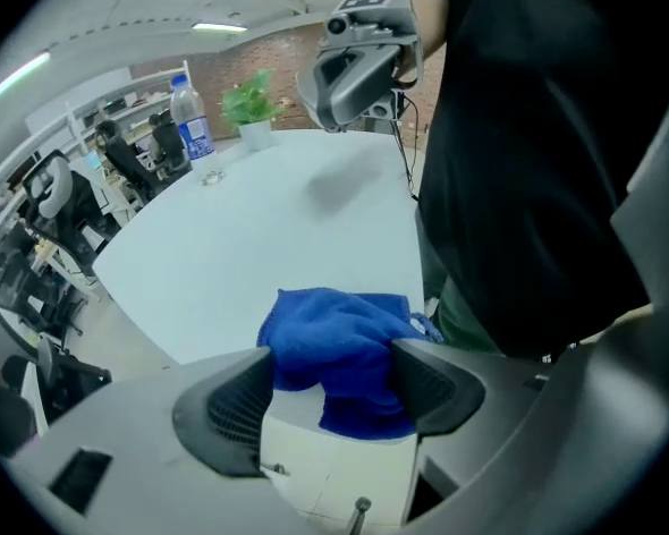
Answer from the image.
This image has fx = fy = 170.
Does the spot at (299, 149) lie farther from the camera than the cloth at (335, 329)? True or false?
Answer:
True
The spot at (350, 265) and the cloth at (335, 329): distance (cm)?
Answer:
~7cm
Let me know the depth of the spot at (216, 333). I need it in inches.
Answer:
~5in
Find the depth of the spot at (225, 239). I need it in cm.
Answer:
~18cm
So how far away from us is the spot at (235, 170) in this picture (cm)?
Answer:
~32cm
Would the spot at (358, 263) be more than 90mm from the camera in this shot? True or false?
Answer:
True
